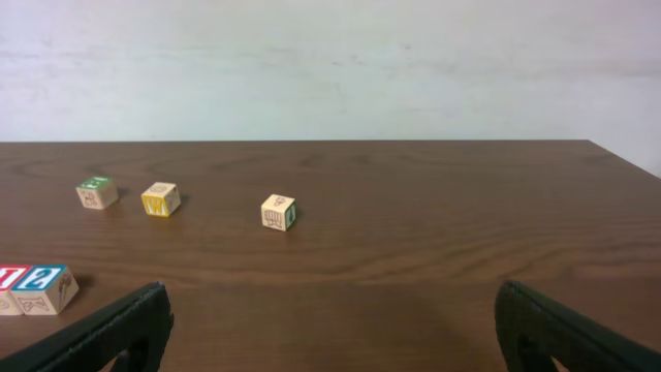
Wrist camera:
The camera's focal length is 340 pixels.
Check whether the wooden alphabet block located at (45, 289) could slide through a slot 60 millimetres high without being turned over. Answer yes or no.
Yes.
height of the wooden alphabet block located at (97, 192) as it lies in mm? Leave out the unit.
31
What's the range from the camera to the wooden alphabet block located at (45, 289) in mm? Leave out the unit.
271
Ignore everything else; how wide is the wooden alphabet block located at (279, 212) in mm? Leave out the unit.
40
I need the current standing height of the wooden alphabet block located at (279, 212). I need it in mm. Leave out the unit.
31
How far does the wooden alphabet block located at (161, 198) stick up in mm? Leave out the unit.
31
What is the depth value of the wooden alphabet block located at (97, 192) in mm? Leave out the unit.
406
